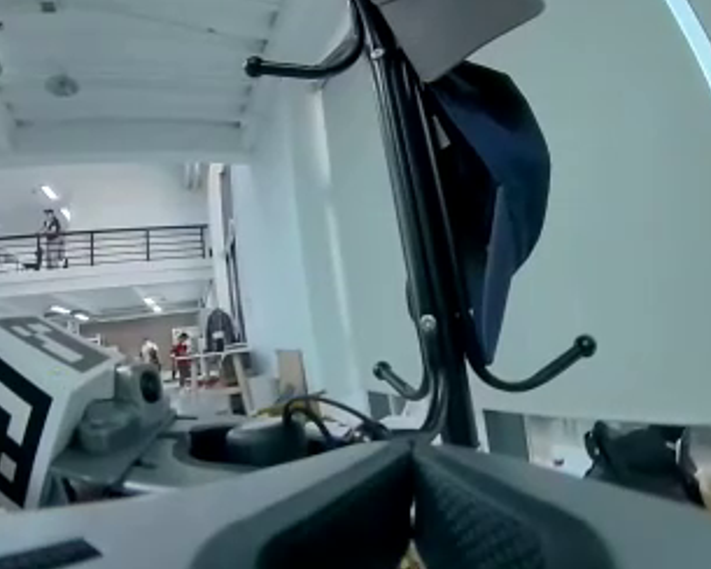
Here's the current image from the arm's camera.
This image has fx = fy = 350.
in the picture how much farther away the surface at (283, 248) is than the surface at (418, 257)
1.91 m
i need the depth for the surface at (234, 367)
3.01 m
What is the depth value of the surface at (681, 411)?
0.52 m
Can you tell if the surface at (113, 122) is closer to the camera than the surface at (224, 329)? True or false?
true
Tell me the distance between the camera and the surface at (287, 234).
2.09 m
Give an estimate of the distance between the surface at (681, 411) and the surface at (224, 329).
3.34 m
How far apart, point to point, are the surface at (113, 122) and the surface at (283, 248)?
1.85 m
